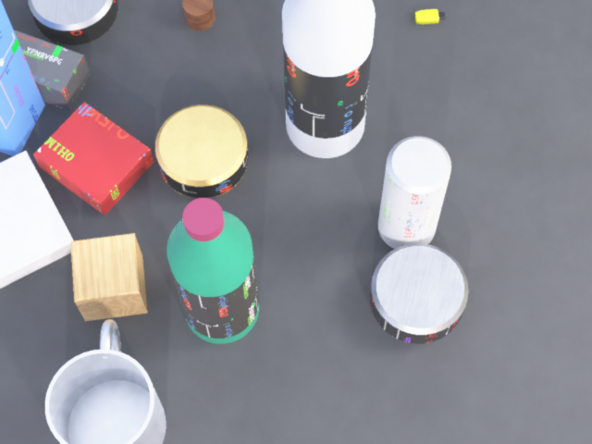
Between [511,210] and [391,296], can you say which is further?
[511,210]

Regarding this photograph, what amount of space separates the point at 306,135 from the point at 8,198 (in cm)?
28.0

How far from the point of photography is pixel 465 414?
998 millimetres

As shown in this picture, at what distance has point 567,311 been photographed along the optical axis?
103.5cm

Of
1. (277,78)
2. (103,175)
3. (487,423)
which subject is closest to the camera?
(487,423)

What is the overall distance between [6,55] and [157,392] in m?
0.322

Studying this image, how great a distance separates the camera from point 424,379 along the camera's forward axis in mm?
1011

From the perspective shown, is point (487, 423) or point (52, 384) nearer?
point (52, 384)

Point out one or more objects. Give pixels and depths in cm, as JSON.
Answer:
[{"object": "can", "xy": [202, 151], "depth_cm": 106.3}, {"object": "box", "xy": [94, 158], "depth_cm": 106.8}]

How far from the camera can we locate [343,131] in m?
1.057

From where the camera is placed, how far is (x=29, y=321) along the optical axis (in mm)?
1035

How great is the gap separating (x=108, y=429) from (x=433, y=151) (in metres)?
0.364

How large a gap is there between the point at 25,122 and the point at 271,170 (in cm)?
23.7

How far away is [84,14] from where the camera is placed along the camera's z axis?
1124 millimetres

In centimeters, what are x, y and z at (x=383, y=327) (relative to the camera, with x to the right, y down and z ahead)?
(7.7, 9.4, 102.2)

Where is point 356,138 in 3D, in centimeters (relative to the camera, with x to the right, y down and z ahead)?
(5.7, -7.9, 109.0)

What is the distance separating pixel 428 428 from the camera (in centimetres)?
99.3

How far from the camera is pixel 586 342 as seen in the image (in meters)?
1.023
